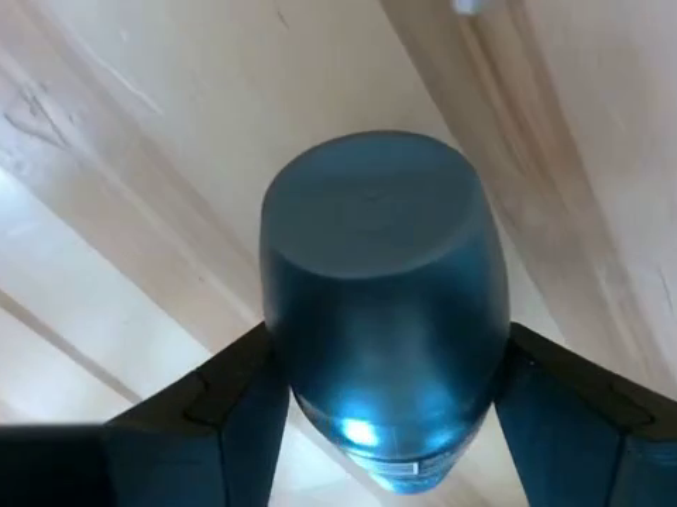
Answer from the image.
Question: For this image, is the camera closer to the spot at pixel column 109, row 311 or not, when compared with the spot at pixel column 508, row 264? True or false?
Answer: False.

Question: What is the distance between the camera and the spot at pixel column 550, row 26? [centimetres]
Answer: 7.6 centimetres.

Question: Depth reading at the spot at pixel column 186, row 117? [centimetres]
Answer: 9.3 centimetres.

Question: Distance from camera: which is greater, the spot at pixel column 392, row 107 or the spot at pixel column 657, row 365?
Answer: The spot at pixel column 657, row 365.

